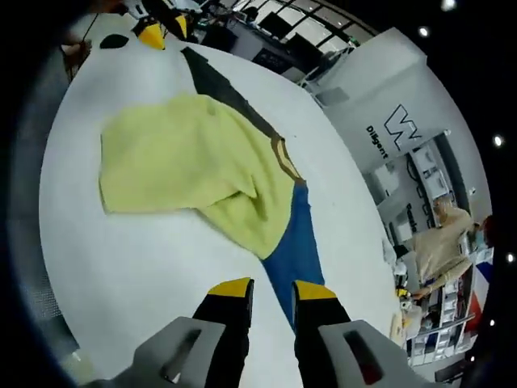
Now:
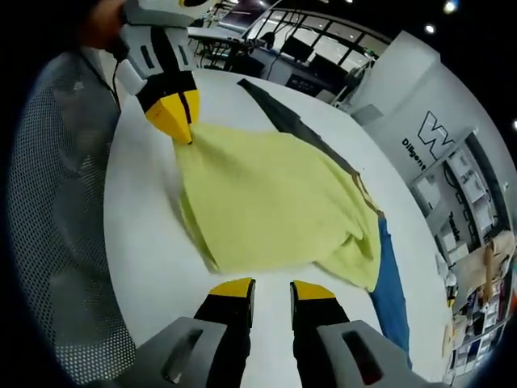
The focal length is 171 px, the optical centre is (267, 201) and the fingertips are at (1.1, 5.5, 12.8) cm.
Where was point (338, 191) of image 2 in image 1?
[241, 147]
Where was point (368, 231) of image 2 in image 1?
[272, 193]
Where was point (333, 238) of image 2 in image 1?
[217, 189]
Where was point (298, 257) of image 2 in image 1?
[178, 203]
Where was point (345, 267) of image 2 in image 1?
[231, 224]
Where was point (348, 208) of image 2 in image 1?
[244, 164]
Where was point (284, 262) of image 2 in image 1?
[164, 206]
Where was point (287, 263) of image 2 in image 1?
[167, 207]
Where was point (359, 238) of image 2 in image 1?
[250, 195]
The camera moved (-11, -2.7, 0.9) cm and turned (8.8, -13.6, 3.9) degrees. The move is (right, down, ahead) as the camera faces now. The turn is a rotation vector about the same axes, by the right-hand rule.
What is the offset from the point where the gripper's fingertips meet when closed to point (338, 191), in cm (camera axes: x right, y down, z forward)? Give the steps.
Same point in image 1: (241, 147)
Lens distortion: too large to triangulate
Depth by eye ≈ 29.8 cm
Right of the camera ≈ 13.1 cm
Down from the camera ≈ -2.0 cm
From the fingertips = (right, down, depth) − fingertips = (13.1, -2.0, 29.8) − (1.1, 5.5, 12.8) = (12.0, -7.5, 17.0) cm
Would the fingertips close on that exact spot? no
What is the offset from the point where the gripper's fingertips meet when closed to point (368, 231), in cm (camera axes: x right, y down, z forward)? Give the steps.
Same point in image 1: (272, 193)
Lens distortion: too large to triangulate
Depth by eye ≈ 26.3 cm
Right of the camera ≈ 17.9 cm
Down from the camera ≈ 5.3 cm
From the fingertips = (right, down, depth) − fingertips = (17.9, 5.3, 26.3) − (1.1, 5.5, 12.8) = (16.8, -0.2, 13.5) cm
Would the fingertips close on that exact spot? no
